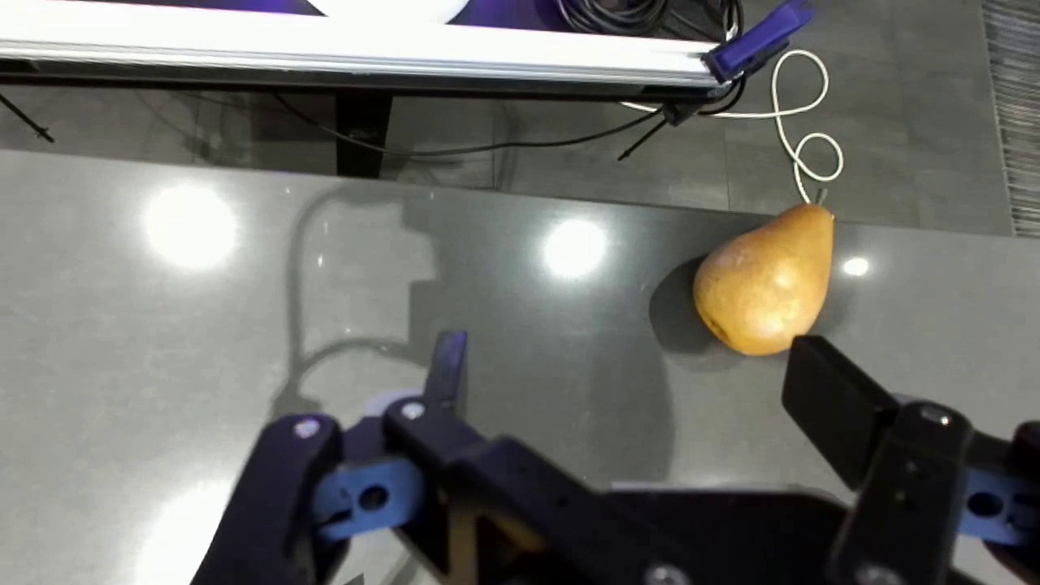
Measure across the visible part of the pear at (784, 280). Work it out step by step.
Real size: about 7.9 cm
Opposite edges: (704, 324), (832, 255)
Size in the image = sqrt((832 - 704)^2 + (324 - 255)^2) = 145 px
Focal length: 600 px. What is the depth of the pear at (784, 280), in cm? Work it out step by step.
Distance = focal length * real size / size in the image = 600 * 7.9 / 145 = 32.7 cm
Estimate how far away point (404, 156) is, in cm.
131.9
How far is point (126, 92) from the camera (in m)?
1.184
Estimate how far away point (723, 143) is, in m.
1.539
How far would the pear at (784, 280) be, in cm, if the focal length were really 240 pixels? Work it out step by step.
Distance = focal length * real size / size in the image = 240 * 7.9 / 145 = 13.1 cm
